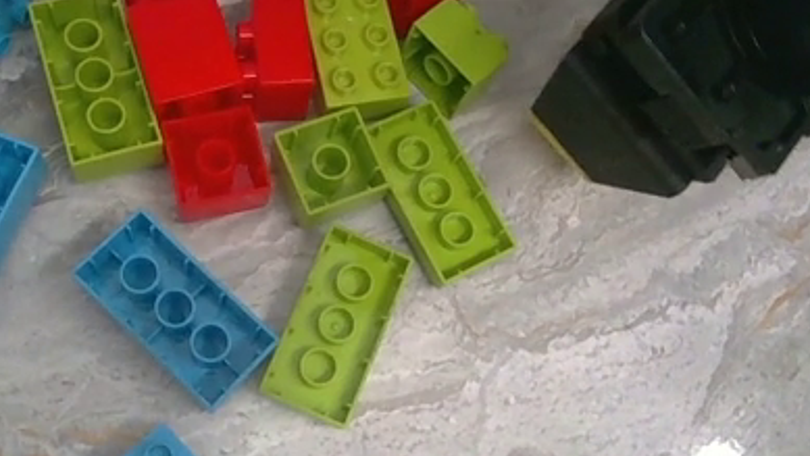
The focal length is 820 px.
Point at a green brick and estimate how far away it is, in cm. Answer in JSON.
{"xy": [325, 350], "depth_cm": 27.4}
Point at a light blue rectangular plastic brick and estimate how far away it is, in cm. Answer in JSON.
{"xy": [140, 275], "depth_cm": 26.9}
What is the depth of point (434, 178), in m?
0.30
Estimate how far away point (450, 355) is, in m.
0.29
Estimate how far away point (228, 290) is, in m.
0.26
